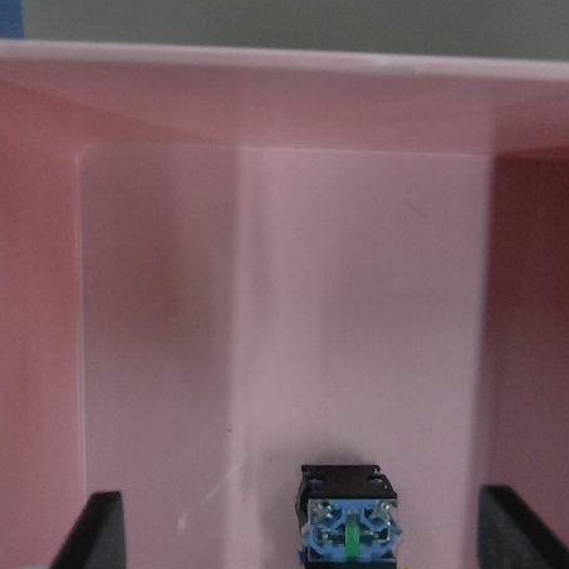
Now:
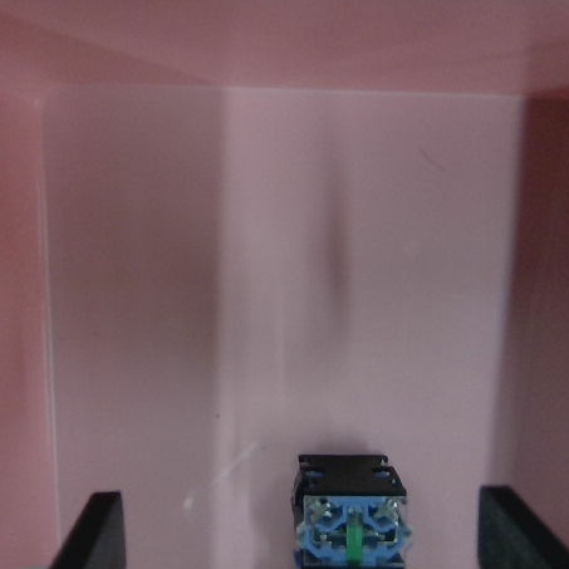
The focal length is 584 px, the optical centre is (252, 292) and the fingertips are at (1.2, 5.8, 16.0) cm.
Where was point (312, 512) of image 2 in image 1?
[315, 514]
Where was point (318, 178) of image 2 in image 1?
[316, 224]
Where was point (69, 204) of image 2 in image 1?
[101, 242]
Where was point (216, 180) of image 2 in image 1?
[230, 224]
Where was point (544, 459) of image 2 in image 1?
[517, 466]
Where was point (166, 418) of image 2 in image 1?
[183, 433]
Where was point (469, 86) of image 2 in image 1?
[445, 147]
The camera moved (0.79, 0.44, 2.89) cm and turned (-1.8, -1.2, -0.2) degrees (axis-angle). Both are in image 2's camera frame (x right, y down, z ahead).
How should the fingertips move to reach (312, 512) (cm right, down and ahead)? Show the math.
Same point in image 1: (315, 514)
Lens distortion: small
Without the rotation = (315, 514) rotated by (1.8, 1.2, 0.2) degrees = (326, 494)
Shift in y = 494 - 512 = -18 px
Pixels from centre = 494 - 292 = 202 px
Depth = (focal length · move down - pixels from centre · move ahead) / shift = (584 · 0.44 - 202 · 2.89) / (-18) = (256.96 - 583.78) / (-18) = -326.82 / (-18) = 18.2 cm
Right of the camera = (x - centre x) · depth / focal length = (312 - 252) · 18.2 / 584 = 1.9 cm
Down from the camera = (y - centre y) · depth / focal length = (512 - 292) · 18.2 / 584 = 6.9 cm
From the fingertips = (right, down, depth) - fingertips = (1.9, 6.9, 18.2) - (1.2, 5.8, 16.0) = (0.7, 1.1, 2.2) cm
Would the fingertips close on that exact spot? no
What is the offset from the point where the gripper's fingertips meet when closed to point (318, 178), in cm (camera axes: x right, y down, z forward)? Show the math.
Same point in image 1: (316, 224)
Lens distortion: small
Without the rotation = (316, 224) rotated by (1.8, 1.2, 0.2) degrees = (329, 205)
Shift in y = 205 - 178 = 27 px
Pixels from centre = 205 - 292 = -87 px
Depth = (focal length · move down - pixels from centre · move ahead) / shift = (584 · 0.44 - (-87) · 2.89) / 27 = (256.96 - (-251.43)) / 27 = 508.39 / 27 = 18.8 cm
Right of the camera = (x - centre x) · depth / focal length = (318 - 252) · 18.8 / 584 = 2.1 cm
Down from the camera = (y - centre y) · depth / focal length = (178 - 292) · 18.8 / 584 = -3.7 cm
From the fingertips = (right, down, depth) - fingertips = (2.1, -3.7, 18.8) - (1.2, 5.8, 16.0) = (0.9, -9.5, 2.8) cm
Would the fingertips close on that exact spot? no
